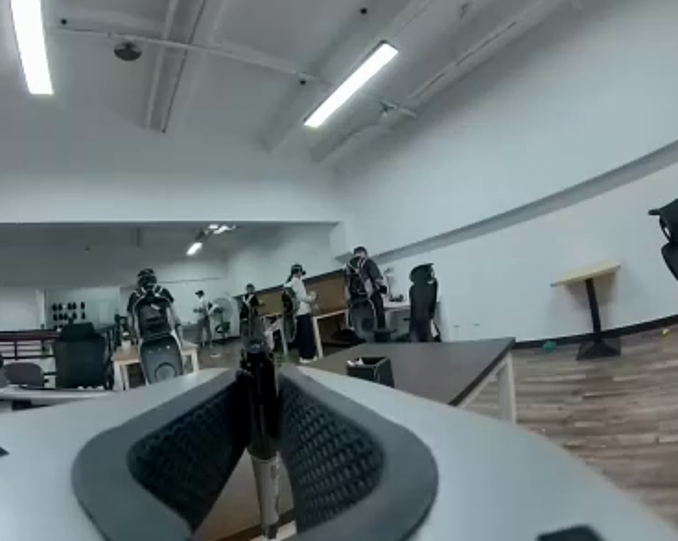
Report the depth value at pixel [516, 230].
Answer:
The distance between the lens and pixel [516, 230] is 291.6 centimetres.
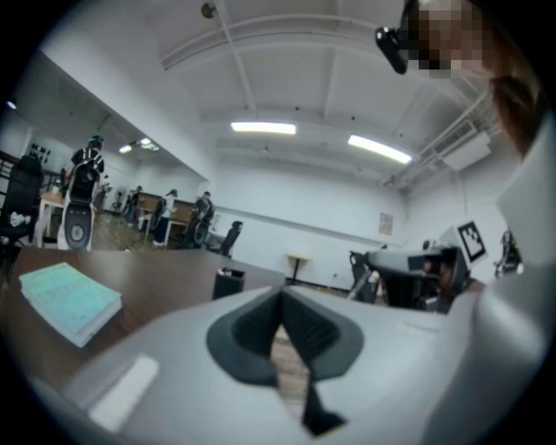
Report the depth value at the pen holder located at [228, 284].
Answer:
The distance between the lens and the pen holder located at [228, 284] is 37.1 centimetres.
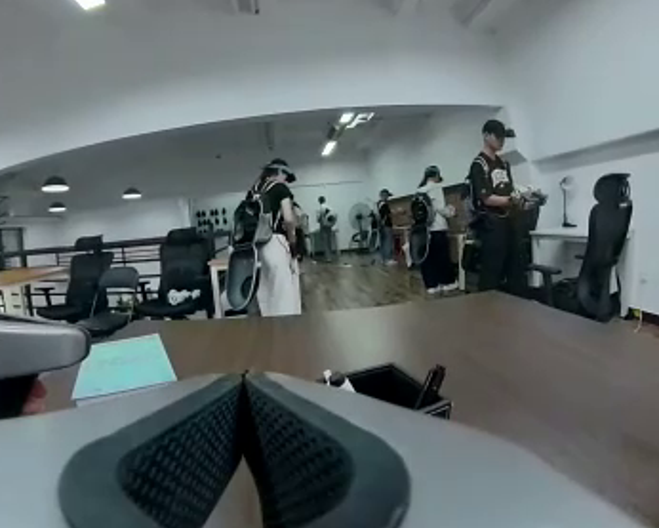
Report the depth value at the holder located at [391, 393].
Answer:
The distance between the lens and the holder located at [391, 393] is 31.1 centimetres.
